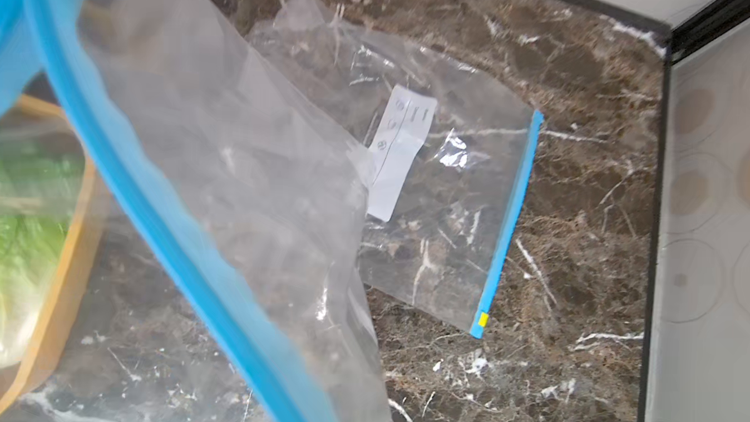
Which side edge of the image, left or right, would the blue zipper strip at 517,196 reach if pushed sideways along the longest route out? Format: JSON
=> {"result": "left"}
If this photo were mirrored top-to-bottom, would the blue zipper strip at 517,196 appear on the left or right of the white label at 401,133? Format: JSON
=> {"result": "right"}
